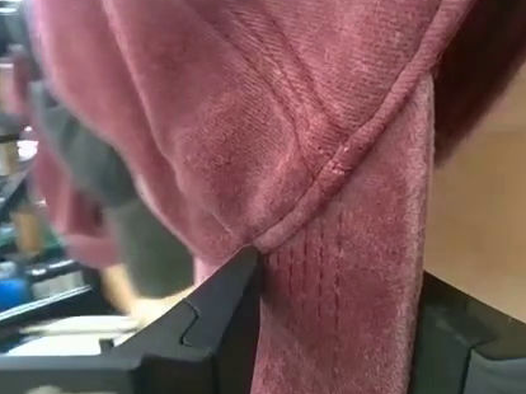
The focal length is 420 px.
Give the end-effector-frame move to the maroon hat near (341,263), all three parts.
0.1 in to the right / 0.5 in up / 0.8 in back
